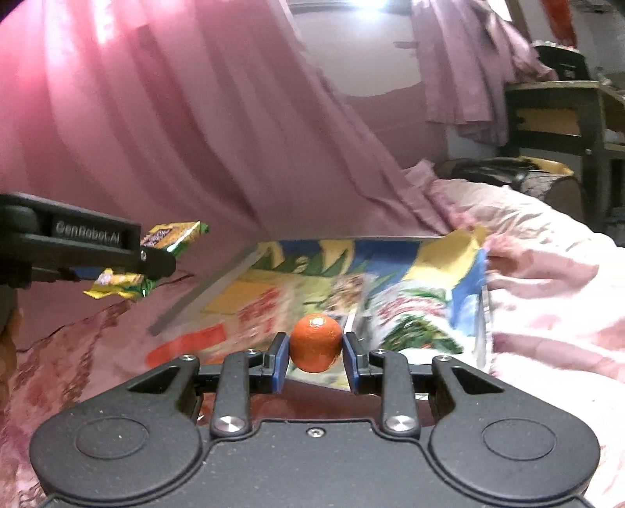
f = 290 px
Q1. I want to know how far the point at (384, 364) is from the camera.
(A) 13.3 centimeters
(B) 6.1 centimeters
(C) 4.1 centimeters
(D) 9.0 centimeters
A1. (D)

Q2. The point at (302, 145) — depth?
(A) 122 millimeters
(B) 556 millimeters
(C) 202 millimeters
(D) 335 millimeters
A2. (B)

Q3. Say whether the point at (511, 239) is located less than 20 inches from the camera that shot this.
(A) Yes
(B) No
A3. (A)

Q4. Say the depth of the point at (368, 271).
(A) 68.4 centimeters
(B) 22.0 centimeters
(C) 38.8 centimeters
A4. (C)

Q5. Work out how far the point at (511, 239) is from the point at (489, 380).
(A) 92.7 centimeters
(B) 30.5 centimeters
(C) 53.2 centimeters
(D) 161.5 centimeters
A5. (B)

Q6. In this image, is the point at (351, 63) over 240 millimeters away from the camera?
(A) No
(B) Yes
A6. (B)

